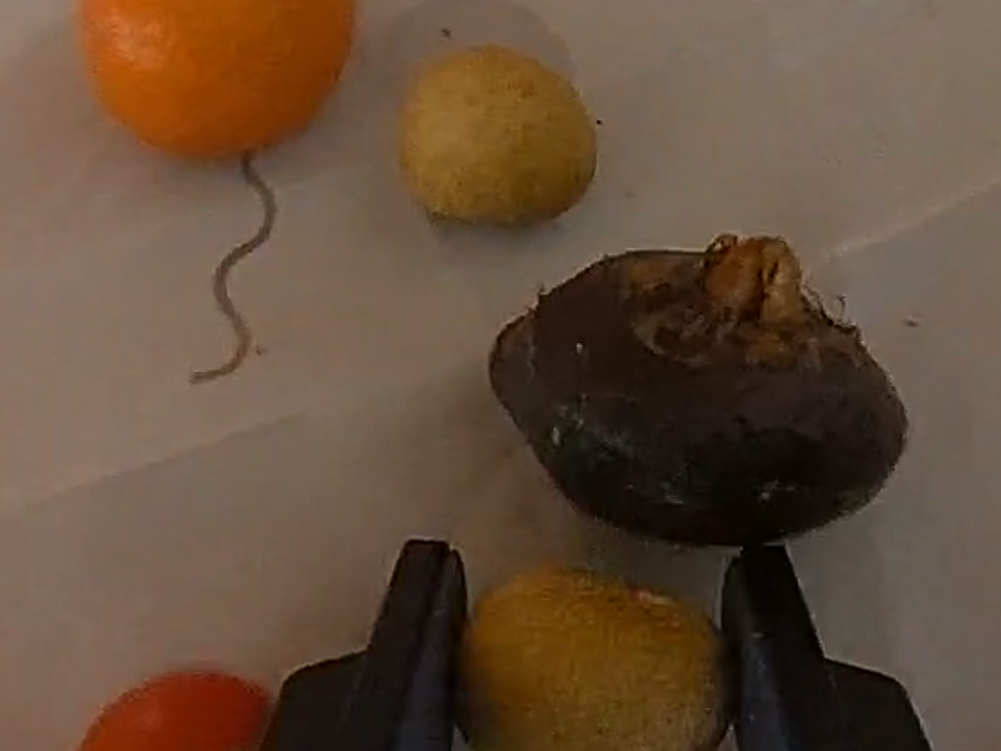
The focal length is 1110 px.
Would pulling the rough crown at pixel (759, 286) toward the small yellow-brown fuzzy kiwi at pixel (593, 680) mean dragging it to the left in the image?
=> yes
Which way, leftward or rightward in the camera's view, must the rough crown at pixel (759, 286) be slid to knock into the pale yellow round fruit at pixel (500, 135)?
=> leftward
